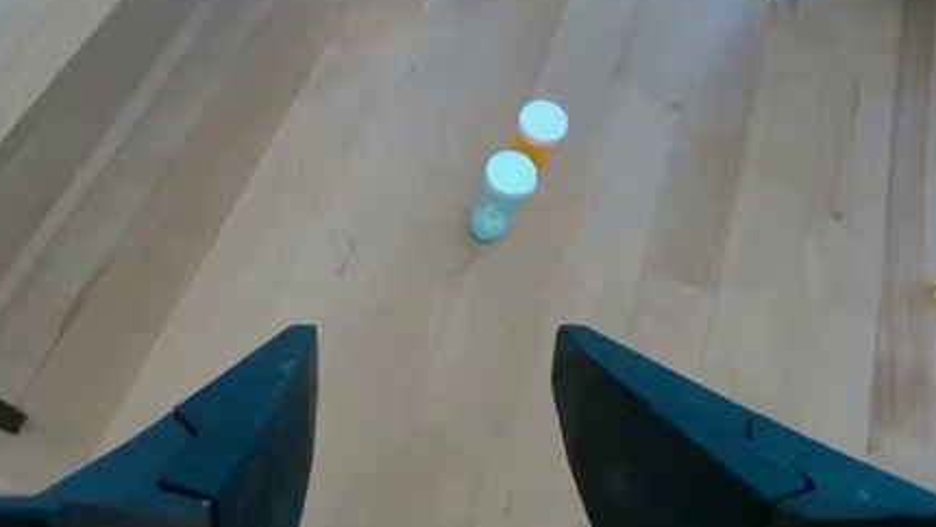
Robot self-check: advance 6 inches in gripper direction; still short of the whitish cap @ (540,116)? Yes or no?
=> yes
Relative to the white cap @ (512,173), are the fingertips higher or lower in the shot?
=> lower
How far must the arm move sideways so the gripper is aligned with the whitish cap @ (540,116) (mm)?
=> right 86 millimeters
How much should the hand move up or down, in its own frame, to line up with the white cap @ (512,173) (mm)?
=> down 37 millimeters
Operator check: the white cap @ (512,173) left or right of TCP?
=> right
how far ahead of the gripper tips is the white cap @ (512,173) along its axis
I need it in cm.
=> 27 centimeters
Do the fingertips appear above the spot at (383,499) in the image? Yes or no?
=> yes
